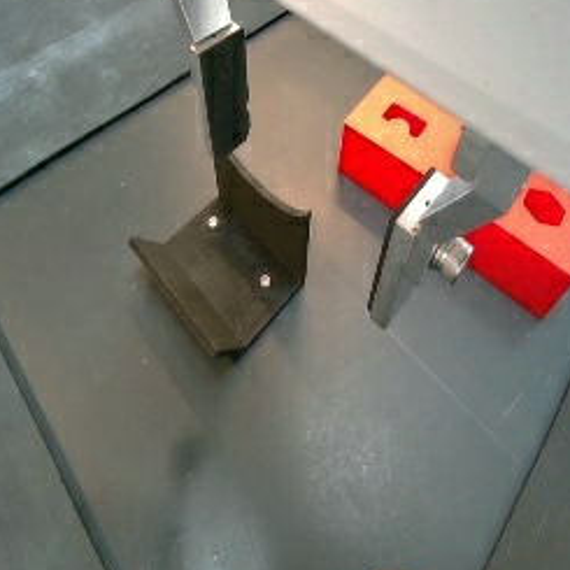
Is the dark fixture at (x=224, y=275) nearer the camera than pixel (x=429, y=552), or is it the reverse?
Pixel (x=429, y=552) sits closer.

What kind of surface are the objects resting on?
They are resting on a smooth, dark grey surface with some scratches and scuff marks.

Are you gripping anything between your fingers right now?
No, the fingers are open with nothing clamped between them, though one is right next to or touching the dark bracket-like part.

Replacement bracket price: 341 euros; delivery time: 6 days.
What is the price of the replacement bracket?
341 euros

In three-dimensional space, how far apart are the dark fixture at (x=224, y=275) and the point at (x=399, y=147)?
I'd say 7.6 inches.

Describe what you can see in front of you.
A dark, open bracket-like part with two shiny screws in it sits on a scuffed grey surface, between two metal gripper fingers with dark pads. To the right, a block with red sides and an orange top with cut-out shapes is partly hidden by the gripper. A pale, blurred part of the robot covers the upper right corner.

